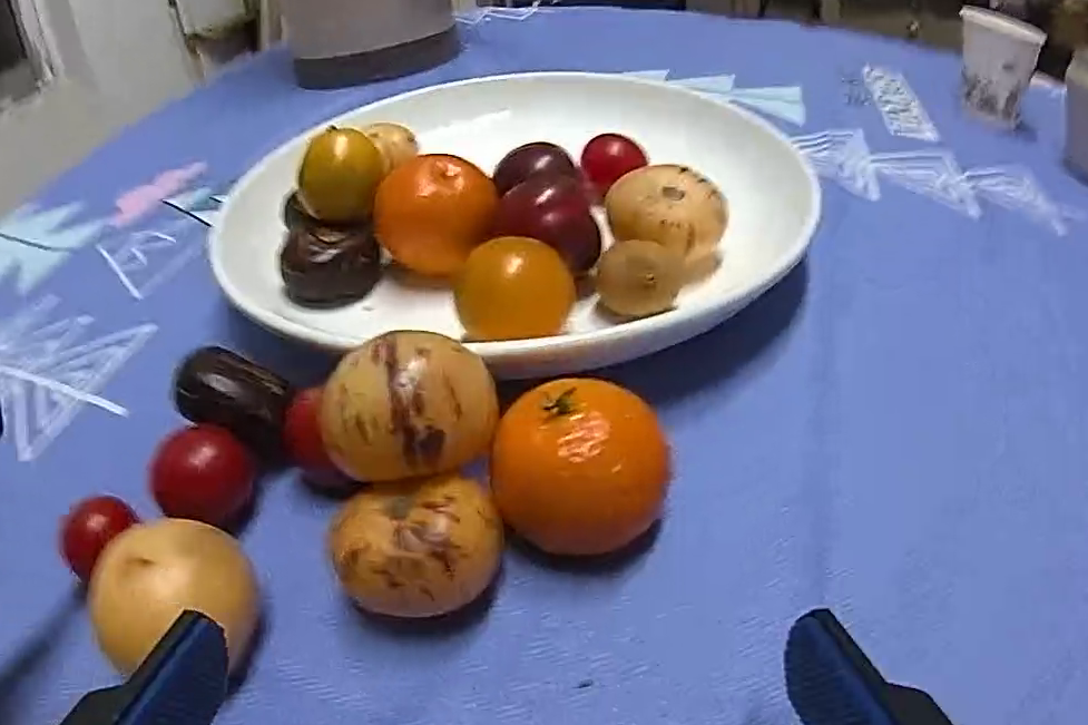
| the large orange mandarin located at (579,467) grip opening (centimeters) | 4 |
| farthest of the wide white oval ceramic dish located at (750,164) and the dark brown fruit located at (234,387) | wide white oval ceramic dish |
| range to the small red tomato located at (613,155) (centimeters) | 28 |
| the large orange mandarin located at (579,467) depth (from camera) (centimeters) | 16 |
